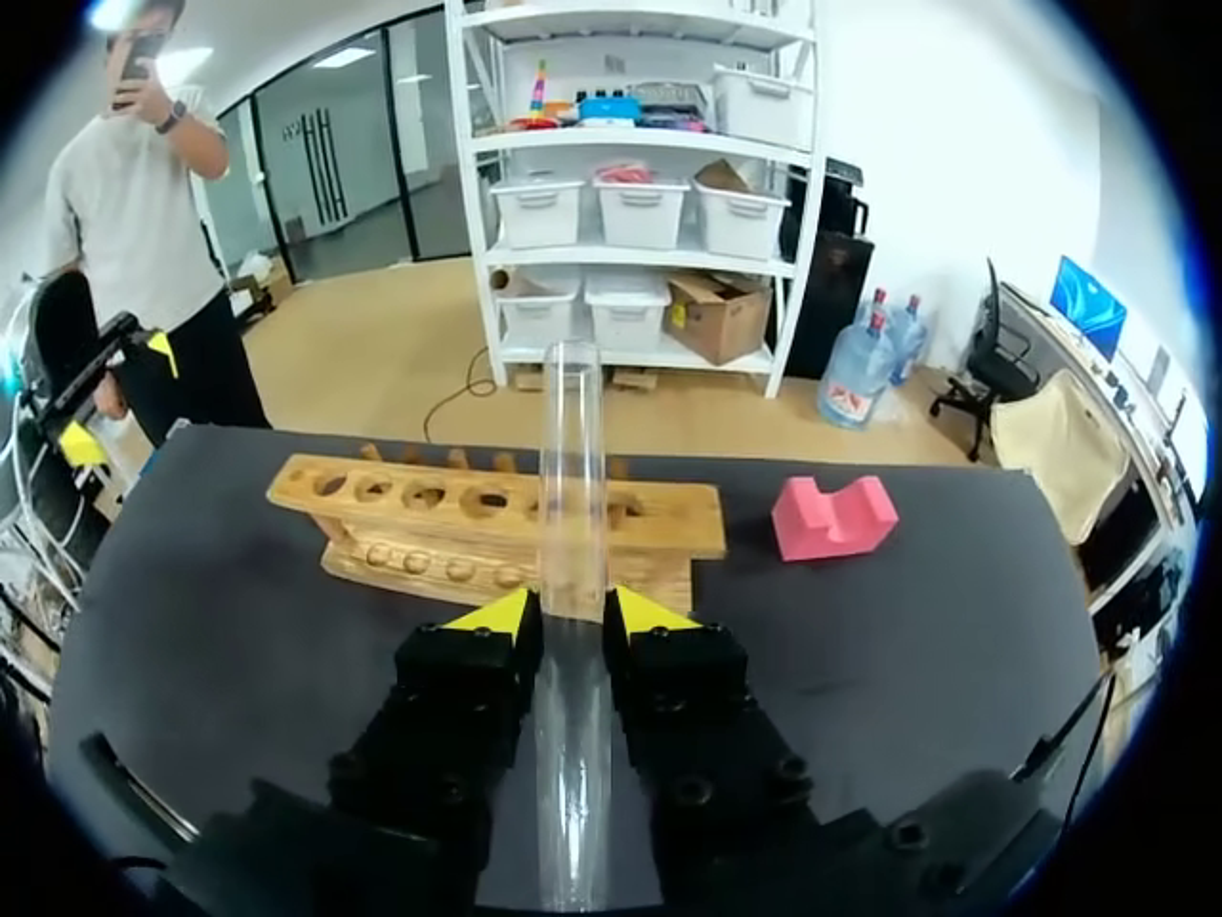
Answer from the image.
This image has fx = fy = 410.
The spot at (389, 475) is 8cm above the tabletop.
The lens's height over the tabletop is 23cm.
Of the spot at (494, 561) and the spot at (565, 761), the spot at (494, 561) is lower.
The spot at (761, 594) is 0cm above the tabletop.
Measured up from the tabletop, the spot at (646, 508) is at 9cm.
